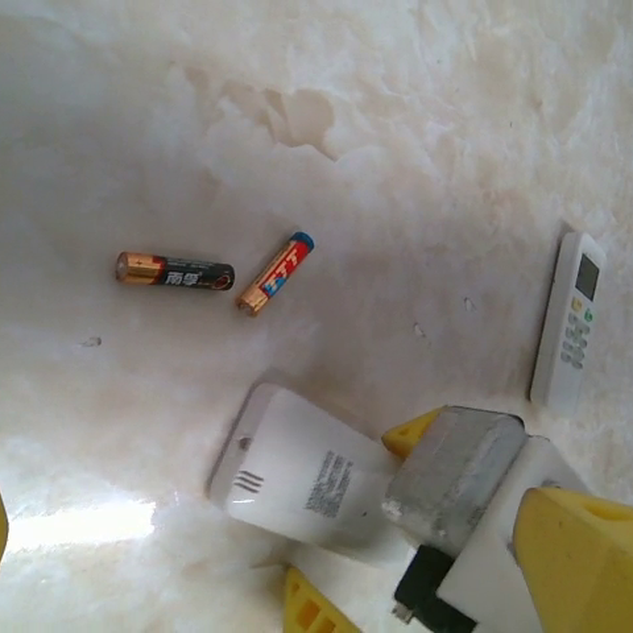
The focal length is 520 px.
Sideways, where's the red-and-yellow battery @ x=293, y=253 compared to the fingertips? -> 1.3 cm right or so.
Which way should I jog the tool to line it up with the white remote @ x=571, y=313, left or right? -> Going by the photo, right.
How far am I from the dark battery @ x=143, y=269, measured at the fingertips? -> Around 10.0 cm, I'd say.
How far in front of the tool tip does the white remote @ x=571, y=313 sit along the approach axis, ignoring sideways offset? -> Estimated 26.2 cm.
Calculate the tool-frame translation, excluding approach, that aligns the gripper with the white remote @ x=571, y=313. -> It's 22.0 cm right and 8.3 cm down.
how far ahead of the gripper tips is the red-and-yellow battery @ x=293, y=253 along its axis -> 13.2 cm or so.
